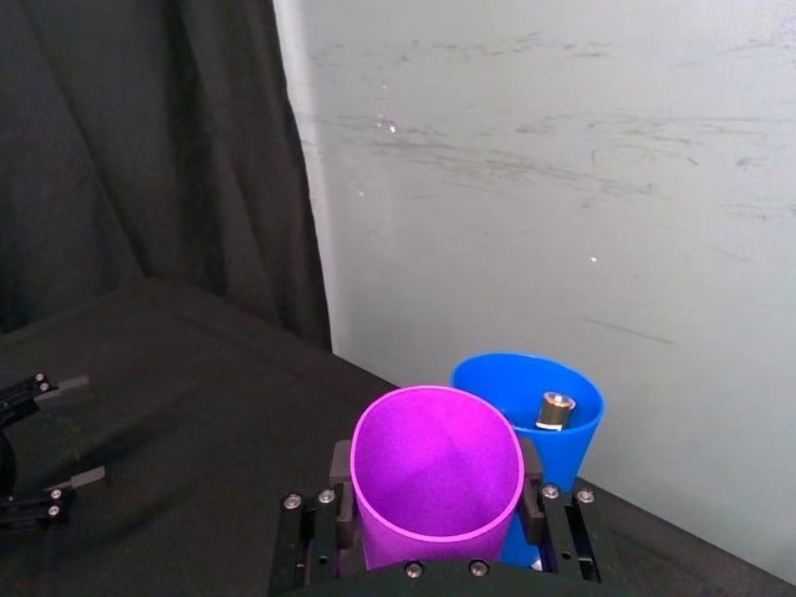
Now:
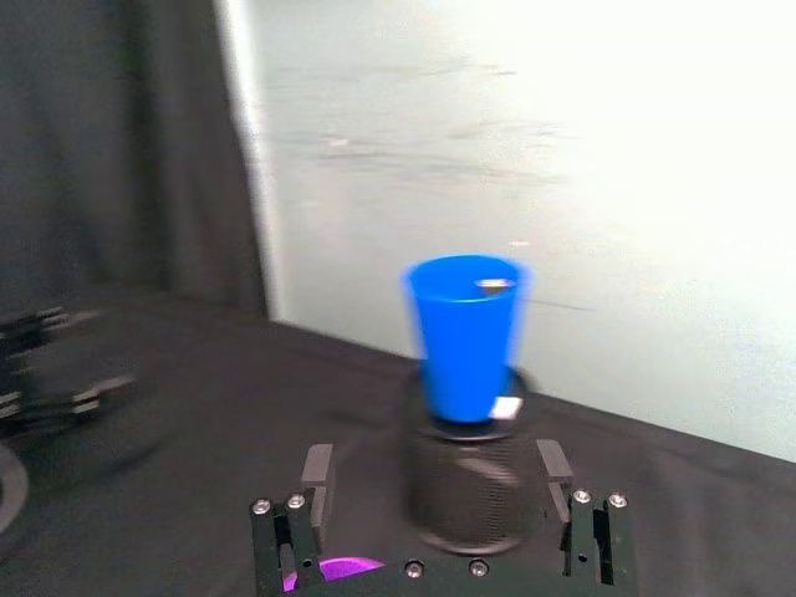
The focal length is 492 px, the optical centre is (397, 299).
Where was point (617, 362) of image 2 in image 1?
[704, 406]
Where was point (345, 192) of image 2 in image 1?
[398, 184]
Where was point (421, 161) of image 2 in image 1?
[482, 156]
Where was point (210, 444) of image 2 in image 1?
[210, 513]
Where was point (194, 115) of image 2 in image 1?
[239, 100]
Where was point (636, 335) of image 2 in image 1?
[732, 380]
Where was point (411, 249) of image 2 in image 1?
[468, 252]
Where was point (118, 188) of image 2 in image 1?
[162, 182]
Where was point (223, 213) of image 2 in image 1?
[271, 203]
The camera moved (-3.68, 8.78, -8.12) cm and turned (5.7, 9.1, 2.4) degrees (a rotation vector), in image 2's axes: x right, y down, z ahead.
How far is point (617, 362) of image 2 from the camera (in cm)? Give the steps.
In image 1: (704, 406)
Lens distortion: small
Corrected for the turn = (704, 406) rotated by (-5.7, -9.1, -2.4) degrees = (615, 437)
Disparity in y = 437 - 362 = 75 px
Pixels from centre = 437 - 299 = 138 px
Depth = (focal length · move down - pixels from centre · move ahead) / disparity = (492 · 8.78 - 138 · (-8.12)) / 75 = (4319.76 - (-1120.56)) / 75 = 5440.32 / 75 = 72.5 cm
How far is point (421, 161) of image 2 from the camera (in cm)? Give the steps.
In image 1: (482, 156)
Lens distortion: small
Corrected for the turn = (482, 156) rotated by (-5.7, -9.1, -2.4) degrees = (397, 208)
Disparity in y = 208 - 161 = 47 px
Pixels from centre = 208 - 299 = -91 px
Depth = (focal length · move down - pixels from centre · move ahead) / disparity = (492 · 8.78 - (-91) · (-8.12)) / 47 = (4319.76 - 738.92) / 47 = 3580.84 / 47 = 76.2 cm
